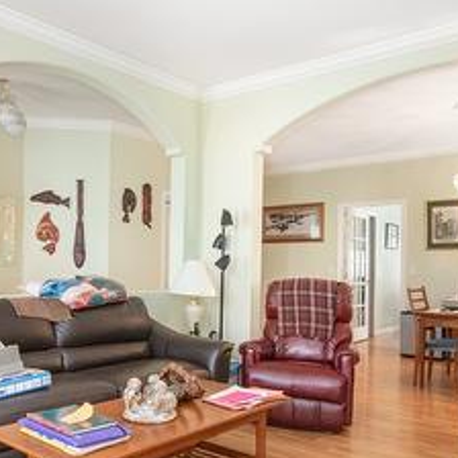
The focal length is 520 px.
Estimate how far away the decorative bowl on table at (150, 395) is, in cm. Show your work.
Edge pixels: (122, 398), (177, 398)
Physical span ~ 25.1 cm
Apparent span = 177 - 122 = 55 px
Distance = focal length * physical span / apparent span = 520 * 25.1 / 55 = 237.3 cm
